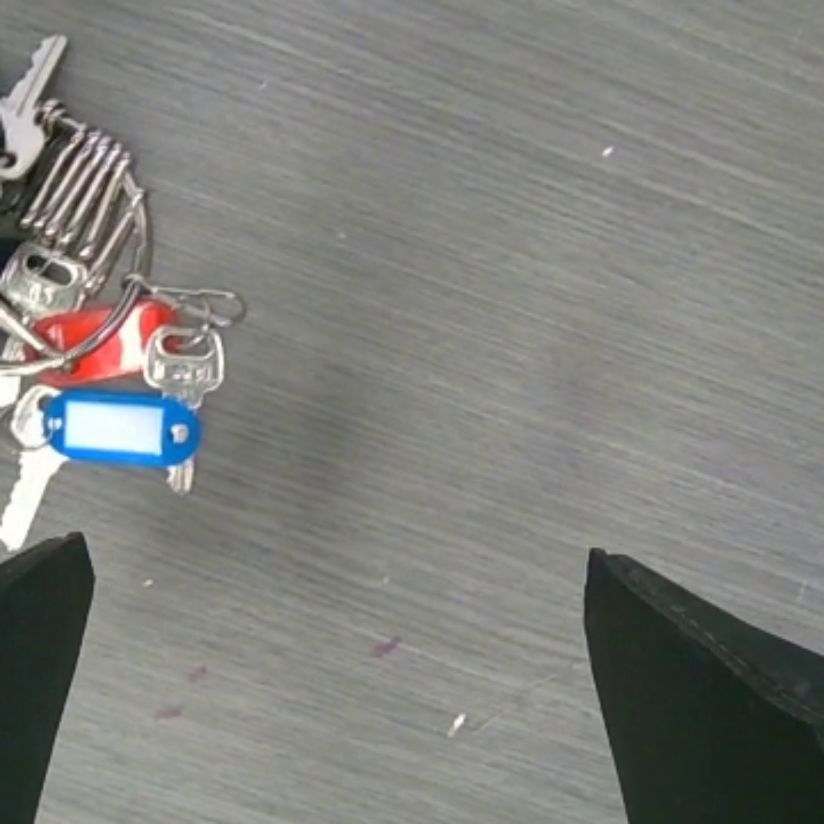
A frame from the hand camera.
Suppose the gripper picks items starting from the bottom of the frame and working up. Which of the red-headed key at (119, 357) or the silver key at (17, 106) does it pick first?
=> the red-headed key
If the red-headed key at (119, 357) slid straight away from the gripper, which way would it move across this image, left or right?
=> left
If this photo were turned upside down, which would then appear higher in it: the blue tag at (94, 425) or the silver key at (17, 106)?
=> the blue tag
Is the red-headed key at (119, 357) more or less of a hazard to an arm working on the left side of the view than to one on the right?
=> more
